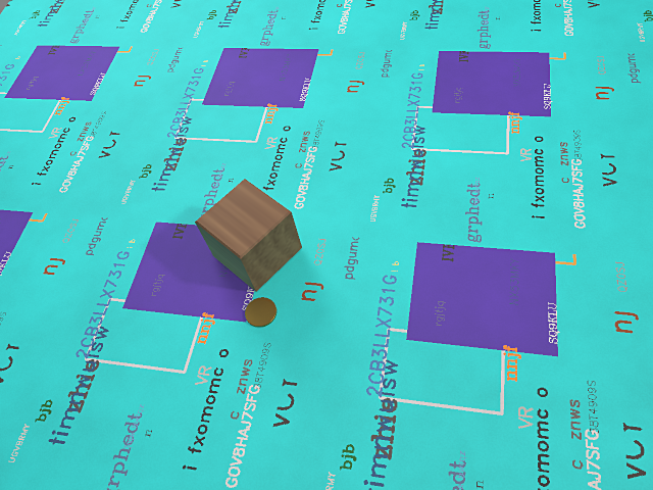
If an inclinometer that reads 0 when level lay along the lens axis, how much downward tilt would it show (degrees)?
57
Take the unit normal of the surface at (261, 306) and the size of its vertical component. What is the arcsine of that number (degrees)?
90
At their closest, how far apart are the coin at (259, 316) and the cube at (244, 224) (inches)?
0.2
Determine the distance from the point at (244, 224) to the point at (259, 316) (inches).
2.2
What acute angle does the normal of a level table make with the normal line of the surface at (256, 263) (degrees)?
90
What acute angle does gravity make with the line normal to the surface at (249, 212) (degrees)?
0
